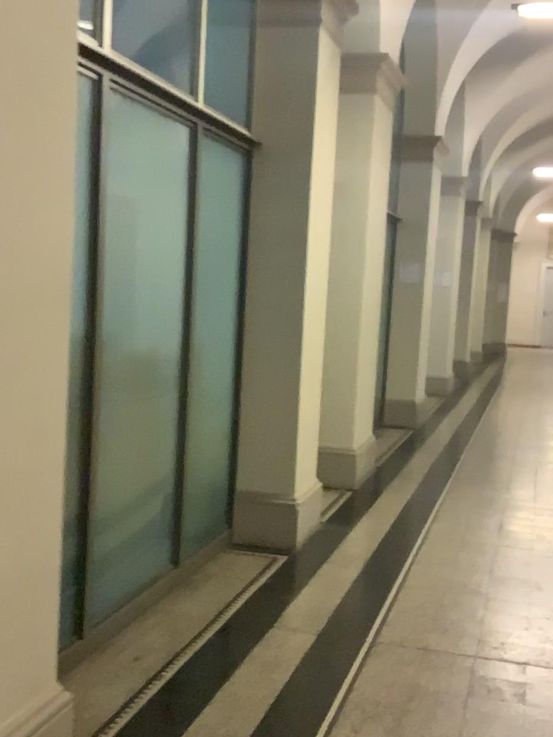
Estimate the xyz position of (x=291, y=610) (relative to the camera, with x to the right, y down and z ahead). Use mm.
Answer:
(68, 1055, 4321)

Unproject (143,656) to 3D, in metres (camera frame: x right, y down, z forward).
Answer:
(-0.49, 1.07, 3.70)

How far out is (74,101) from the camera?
10.8 ft

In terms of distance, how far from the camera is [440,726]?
3251mm

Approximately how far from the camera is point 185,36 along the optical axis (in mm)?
4334

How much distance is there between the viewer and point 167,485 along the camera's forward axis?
14.8ft

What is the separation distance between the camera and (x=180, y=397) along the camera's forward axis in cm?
459

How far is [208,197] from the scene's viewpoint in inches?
180

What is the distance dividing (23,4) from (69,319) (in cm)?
123

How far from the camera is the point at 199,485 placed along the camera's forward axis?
4.94 m

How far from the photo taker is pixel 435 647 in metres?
3.94

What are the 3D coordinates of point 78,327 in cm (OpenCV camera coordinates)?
(-68, -14, 344)

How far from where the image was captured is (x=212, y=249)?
4.68 m
